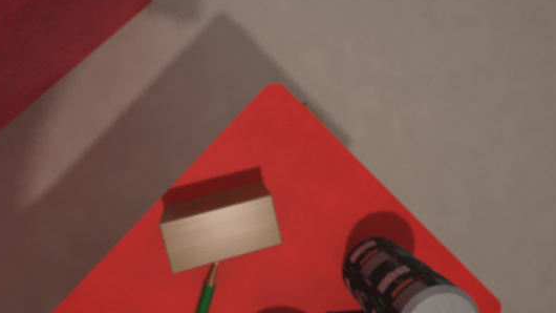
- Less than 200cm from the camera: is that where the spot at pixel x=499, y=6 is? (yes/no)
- yes
